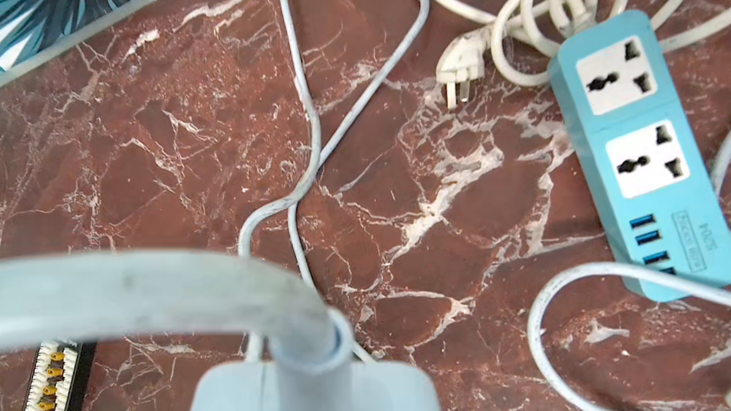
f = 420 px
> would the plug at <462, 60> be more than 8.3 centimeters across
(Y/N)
N
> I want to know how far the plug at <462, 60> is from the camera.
Somewhere near 31.1 centimeters.
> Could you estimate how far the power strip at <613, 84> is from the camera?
25.2 centimeters from the camera.
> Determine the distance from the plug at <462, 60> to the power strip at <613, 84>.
Looks like 9.8 centimeters.
